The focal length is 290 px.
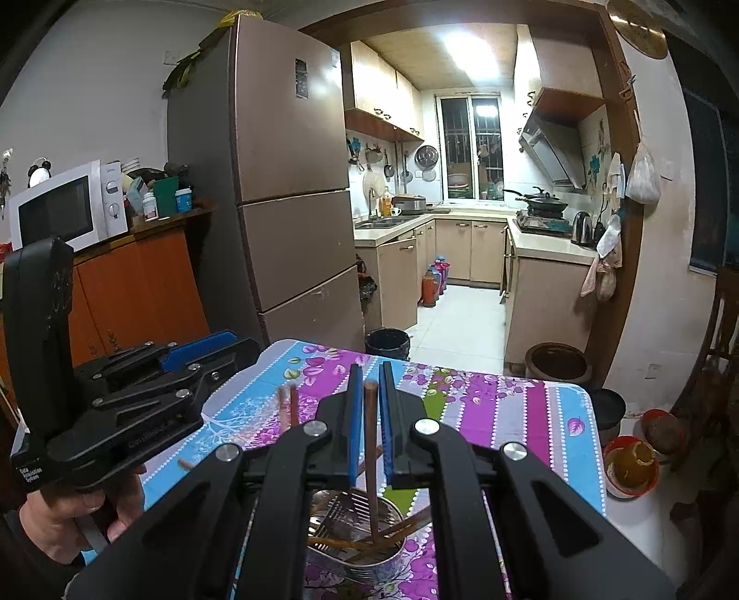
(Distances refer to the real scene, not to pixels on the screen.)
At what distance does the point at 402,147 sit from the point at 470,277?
171.6 cm

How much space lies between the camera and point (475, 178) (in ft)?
9.717

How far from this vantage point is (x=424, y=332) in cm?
216.5

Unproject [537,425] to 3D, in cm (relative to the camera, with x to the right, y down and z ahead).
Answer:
(28.9, 20.8, 39.7)

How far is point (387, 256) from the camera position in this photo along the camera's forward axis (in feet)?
5.698

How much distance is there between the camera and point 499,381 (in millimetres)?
520

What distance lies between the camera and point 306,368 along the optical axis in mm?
623

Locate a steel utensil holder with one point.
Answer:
(370,573)

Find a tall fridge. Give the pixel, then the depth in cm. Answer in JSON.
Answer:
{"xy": [287, 185], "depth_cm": 84.4}

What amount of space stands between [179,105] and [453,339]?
7.171 feet

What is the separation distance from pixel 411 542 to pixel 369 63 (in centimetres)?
246.9

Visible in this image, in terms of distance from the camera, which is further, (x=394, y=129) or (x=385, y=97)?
(x=394, y=129)

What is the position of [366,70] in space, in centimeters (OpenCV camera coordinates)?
(-3.0, -170.4, 153.2)

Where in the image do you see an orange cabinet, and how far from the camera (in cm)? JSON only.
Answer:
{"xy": [139, 286], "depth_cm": 65.7}

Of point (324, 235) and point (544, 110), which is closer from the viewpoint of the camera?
point (324, 235)

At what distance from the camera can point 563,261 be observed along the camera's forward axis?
3.921ft

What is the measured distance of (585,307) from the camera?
1221mm

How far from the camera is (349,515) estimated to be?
234 millimetres

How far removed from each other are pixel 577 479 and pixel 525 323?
1294mm

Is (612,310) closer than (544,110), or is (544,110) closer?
(612,310)

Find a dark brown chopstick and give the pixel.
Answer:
[371, 402]
